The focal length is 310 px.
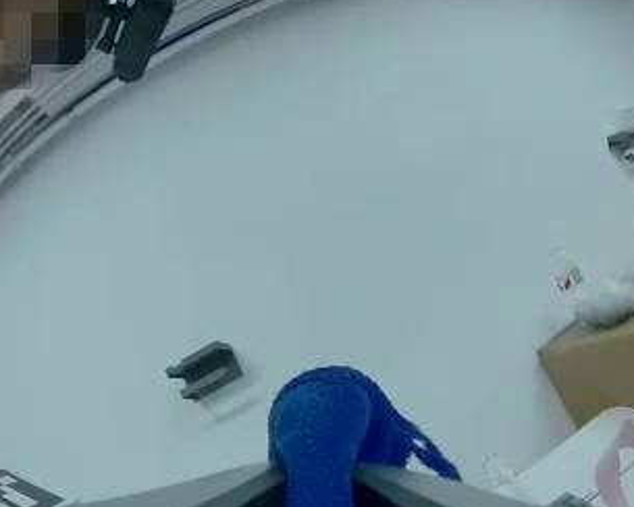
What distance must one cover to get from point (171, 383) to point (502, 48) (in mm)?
1955

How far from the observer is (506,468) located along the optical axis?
0.49m

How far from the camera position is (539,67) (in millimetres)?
1215

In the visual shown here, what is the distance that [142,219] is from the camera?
1.10m

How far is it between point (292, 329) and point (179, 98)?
46.90 inches

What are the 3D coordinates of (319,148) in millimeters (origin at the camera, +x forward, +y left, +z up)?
(1115, -6, 374)

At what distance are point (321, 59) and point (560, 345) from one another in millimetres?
1414

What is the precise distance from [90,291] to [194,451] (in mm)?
701

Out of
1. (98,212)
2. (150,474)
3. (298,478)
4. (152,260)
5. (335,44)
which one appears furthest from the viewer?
(335,44)

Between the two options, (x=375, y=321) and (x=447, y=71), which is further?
(x=447, y=71)

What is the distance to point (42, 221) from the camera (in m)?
1.21

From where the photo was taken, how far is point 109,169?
1245mm

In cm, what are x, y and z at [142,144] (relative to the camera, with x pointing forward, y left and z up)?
(126.8, 74.9, 49.2)

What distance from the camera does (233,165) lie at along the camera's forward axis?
1136mm

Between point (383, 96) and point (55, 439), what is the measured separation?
177.7 centimetres

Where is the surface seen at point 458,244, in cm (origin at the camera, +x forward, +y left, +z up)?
(90.7, -42.6, 3.7)

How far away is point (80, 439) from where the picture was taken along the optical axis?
31.47 inches

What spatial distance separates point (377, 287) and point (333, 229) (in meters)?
0.23

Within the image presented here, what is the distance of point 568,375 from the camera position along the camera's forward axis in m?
0.62

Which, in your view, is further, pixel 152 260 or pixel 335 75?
pixel 335 75

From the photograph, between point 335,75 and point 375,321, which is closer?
point 375,321

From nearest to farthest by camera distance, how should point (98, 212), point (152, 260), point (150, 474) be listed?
point (150, 474) → point (152, 260) → point (98, 212)

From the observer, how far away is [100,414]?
828mm
